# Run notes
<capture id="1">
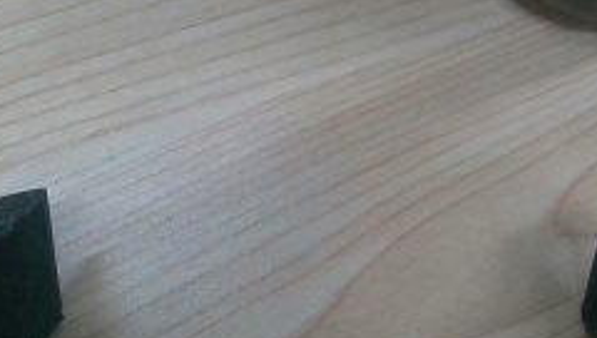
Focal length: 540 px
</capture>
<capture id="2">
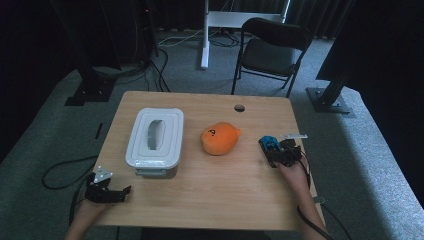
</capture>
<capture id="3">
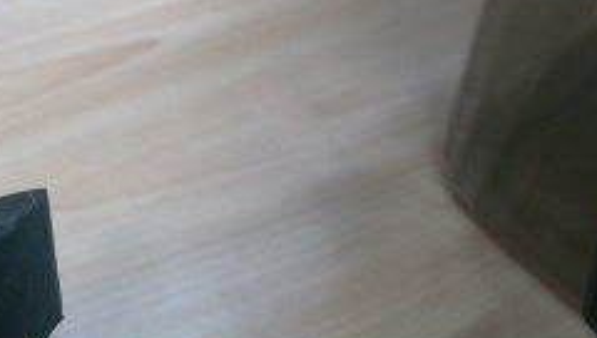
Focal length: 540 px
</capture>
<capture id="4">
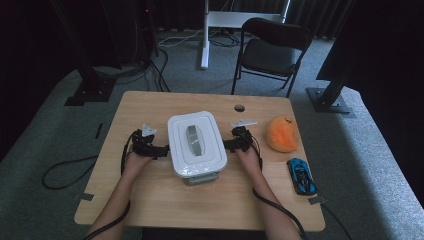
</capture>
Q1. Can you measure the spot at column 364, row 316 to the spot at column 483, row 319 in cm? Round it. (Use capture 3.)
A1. Around 3 centimetres

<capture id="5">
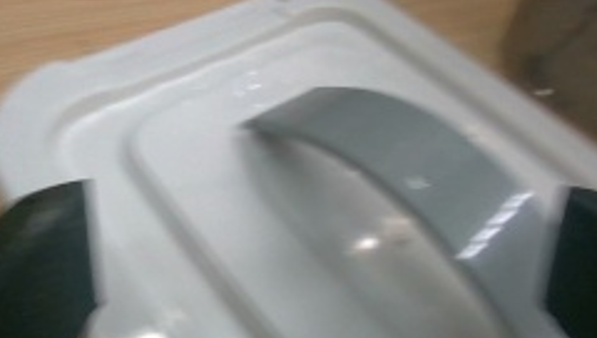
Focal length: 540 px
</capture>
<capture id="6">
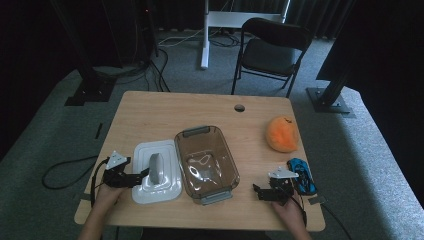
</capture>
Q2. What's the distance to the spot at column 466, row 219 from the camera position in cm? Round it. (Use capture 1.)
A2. Around 10 centimetres

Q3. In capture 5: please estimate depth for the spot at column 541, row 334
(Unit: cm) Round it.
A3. Around 14 centimetres

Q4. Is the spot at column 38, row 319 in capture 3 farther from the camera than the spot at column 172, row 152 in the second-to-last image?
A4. No

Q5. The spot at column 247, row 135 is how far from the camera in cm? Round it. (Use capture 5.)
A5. Around 19 centimetres

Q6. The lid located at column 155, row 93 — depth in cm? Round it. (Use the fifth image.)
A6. Around 20 centimetres

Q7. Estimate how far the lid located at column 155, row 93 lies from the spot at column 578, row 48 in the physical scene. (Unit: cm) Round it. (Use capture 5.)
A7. Around 19 centimetres

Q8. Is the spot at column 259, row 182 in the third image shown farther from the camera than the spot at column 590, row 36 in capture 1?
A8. Yes

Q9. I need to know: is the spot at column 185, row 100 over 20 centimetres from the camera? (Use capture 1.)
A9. No

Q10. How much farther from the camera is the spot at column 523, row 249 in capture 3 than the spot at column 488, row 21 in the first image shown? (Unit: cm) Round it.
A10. 2 centimetres

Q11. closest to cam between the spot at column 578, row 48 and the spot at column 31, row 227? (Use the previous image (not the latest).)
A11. The spot at column 31, row 227

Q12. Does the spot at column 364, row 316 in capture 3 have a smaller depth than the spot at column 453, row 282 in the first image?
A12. No

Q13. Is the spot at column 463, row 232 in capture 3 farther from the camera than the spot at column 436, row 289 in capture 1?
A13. Yes

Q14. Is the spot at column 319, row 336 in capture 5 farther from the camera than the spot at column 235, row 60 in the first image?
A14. Yes

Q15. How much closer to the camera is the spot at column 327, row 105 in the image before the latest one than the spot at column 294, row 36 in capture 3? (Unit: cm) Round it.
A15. 3 centimetres

